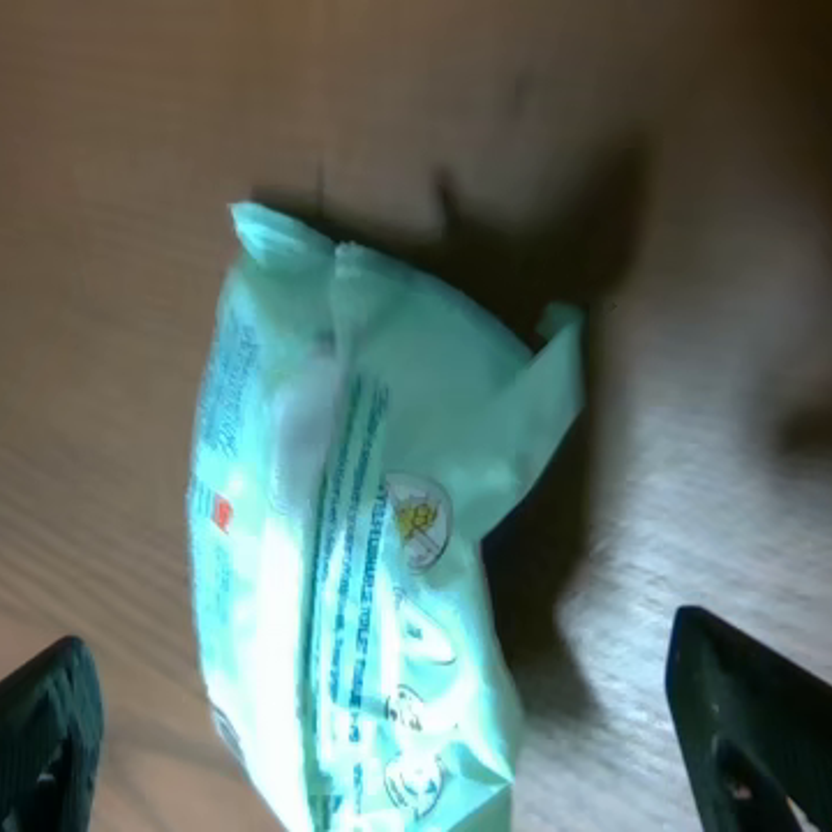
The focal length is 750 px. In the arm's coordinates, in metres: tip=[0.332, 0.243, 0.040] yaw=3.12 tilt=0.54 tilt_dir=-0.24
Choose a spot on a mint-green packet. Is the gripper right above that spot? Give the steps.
Mint-green packet: pixel (384, 414)
Spot straight below the gripper: (398, 644)
Offset right in the picture ≈ -0.006 m
Offset up in the picture ≈ 0.031 m
Picture right, in the arm's axes = (cos(yaw), sin(yaw)) = (cos(3.12), sin(3.12)) = (-1.000, 0.022)
Picture up, in the arm's axes = (-sin(yaw), cos(yaw)) = (-0.022, -1.000)
Move = offset right × picture right + offset up × picture up = -0.006 × (-1.000, 0.022) + 0.031 × (-0.022, -1.000) = (0.005, -0.031) m
Target = tip + move = (0.332, 0.243) + (0.005, -0.031) = (0.337, 0.212) m
Length of the move = √(0.005² + (-0.031)²) = 0.031 m
Lined up (within 0.02 m)? 0.031 ≥ 0.02, so no
